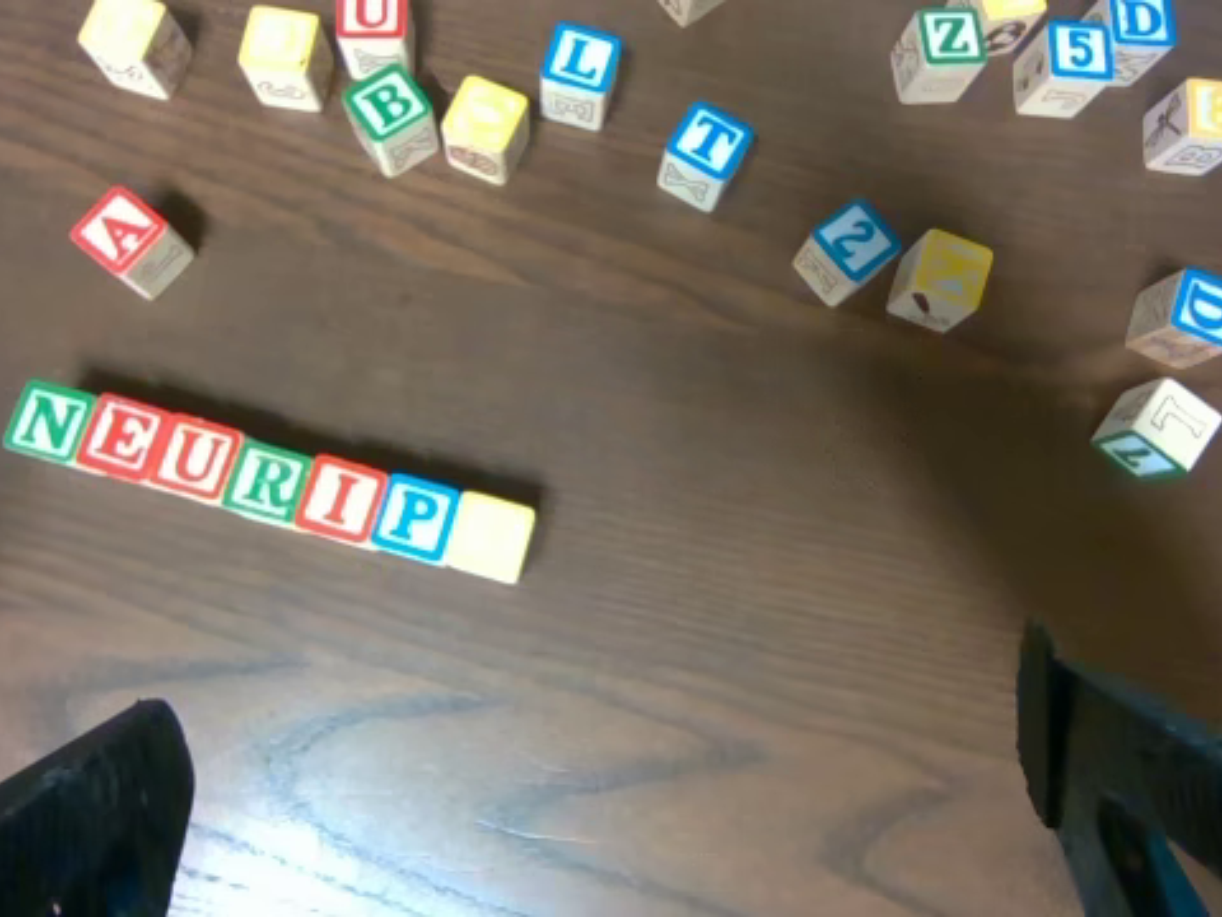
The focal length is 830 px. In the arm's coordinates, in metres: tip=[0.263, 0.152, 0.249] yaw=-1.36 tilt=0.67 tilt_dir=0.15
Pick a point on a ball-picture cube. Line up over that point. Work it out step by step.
Ball-picture cube: at (846, 250)
Spot straight below the gripper: (560, 684)
Error right in the picture ≈ 0.120 m
Error up in the picture ≈ 0.182 m
Picture right, in the arm's axes = (cos(yaw), sin(yaw)) = (cos(-1.36), sin(-1.36)) = (0.209, -0.978)
Picture up, in the arm's axes = (-sin(yaw), cos(yaw)) = (0.978, 0.209)
Move = error right × picture right + error up × picture up = 0.120 × (0.209, -0.978) + 0.182 × (0.978, 0.209) = (0.203, -0.079) m
Target = tip + move = (0.263, 0.152) + (0.203, -0.079) = (0.466, 0.073) m
Distance to move = √(0.203² + (-0.079)²) = 0.218 m
Lined up before moving (within 0.02 m)? 0.218 ≥ 0.02, so no
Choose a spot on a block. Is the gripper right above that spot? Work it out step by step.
Block: at (1159, 429)
Spot straight below the gripper: (560, 684)
Error right in the picture ≈ 0.251 m
Error up in the picture ≈ 0.106 m
Picture right, in the arm's axes = (cos(yaw), sin(yaw)) = (cos(-1.36), sin(-1.36)) = (0.209, -0.978)
Picture up, in the arm's axes = (-sin(yaw), cos(yaw)) = (0.978, 0.209)
Move = error right × picture right + error up × picture up = 0.251 × (0.209, -0.978) + 0.106 × (0.978, 0.209) = (0.156, -0.223) m
Target = tip + move = (0.263, 0.152) + (0.156, -0.223) = (0.419, -0.071) m
Distance to move = √(0.156² + (-0.223)²) = 0.272 m
Lined up (within 0.02 m)? 0.272 ≥ 0.02, so no
